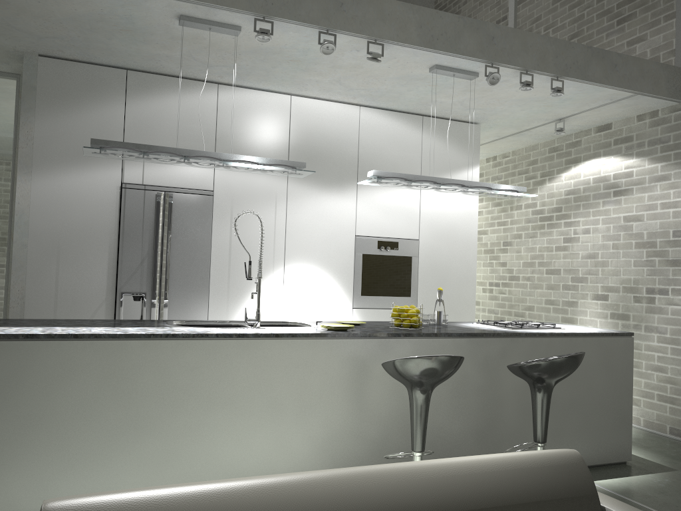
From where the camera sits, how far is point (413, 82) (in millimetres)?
5036

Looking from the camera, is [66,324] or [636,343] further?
[636,343]

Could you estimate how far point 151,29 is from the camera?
4.13 meters

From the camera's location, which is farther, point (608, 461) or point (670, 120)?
point (670, 120)

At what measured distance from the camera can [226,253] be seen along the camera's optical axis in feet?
17.1

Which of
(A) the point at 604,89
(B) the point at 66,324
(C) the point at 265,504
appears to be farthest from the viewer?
(A) the point at 604,89

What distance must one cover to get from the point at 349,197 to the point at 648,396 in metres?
3.34

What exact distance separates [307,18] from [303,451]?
2774 mm

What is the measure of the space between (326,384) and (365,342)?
0.35 metres

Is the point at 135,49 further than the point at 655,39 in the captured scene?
No

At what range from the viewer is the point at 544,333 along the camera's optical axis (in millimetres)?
4142

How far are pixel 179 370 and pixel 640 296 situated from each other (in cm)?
444

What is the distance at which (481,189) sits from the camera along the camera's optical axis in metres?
4.62

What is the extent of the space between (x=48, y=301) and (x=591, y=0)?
614 cm

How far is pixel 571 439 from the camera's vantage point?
4212mm

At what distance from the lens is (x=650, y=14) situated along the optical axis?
5.65 meters

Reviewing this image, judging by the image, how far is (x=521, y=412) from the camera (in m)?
4.05

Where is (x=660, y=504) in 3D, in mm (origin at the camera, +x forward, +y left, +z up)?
(3616, -1963, -1523)

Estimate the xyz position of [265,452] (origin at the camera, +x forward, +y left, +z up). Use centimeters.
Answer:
(337, 43, -113)

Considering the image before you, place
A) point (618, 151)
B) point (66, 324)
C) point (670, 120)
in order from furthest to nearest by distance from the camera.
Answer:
point (618, 151), point (670, 120), point (66, 324)

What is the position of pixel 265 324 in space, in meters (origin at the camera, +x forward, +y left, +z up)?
(4.20, 0.54, -0.49)

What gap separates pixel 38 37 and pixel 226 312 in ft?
8.47

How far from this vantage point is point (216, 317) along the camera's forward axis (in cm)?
517
